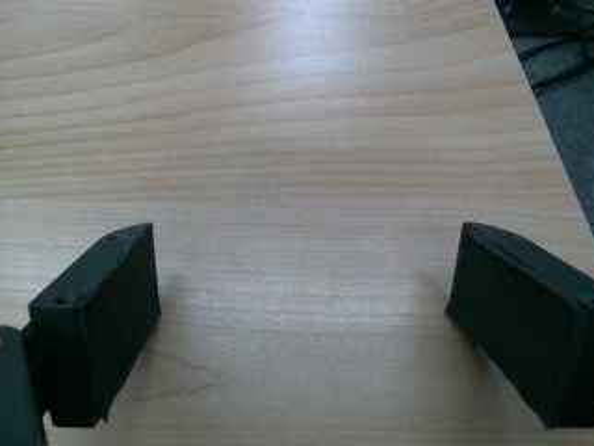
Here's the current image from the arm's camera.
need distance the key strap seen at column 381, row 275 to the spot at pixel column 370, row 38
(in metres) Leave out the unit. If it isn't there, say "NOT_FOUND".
NOT_FOUND
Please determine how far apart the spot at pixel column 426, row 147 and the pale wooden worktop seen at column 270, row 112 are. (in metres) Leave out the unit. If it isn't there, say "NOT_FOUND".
0.052
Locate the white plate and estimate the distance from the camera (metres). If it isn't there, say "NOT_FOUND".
NOT_FOUND
